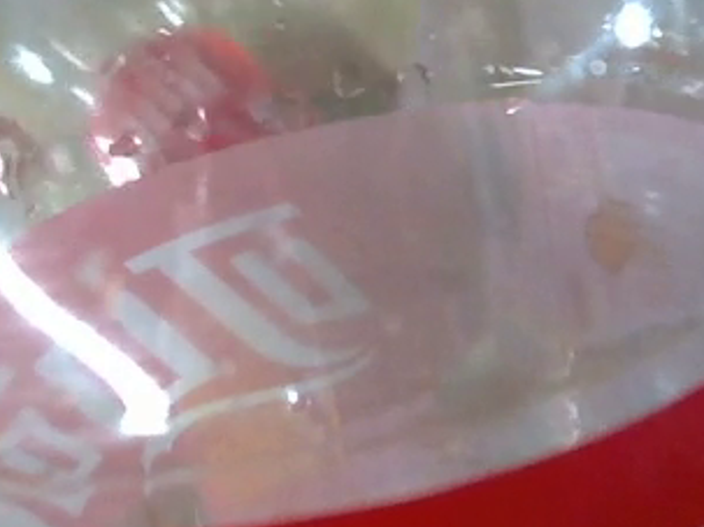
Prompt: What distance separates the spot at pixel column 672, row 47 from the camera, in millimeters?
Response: 255 millimeters.

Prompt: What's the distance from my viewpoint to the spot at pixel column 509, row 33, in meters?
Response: Roughly 0.255 meters from the viewpoint.

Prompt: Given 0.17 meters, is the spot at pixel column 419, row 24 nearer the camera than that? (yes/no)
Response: No.

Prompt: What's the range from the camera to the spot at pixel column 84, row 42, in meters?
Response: It's about 0.282 meters away.

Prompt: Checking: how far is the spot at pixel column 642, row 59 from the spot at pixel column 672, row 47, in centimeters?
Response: It comes to 1.1 centimeters.

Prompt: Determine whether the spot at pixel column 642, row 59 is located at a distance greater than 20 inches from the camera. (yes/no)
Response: No.

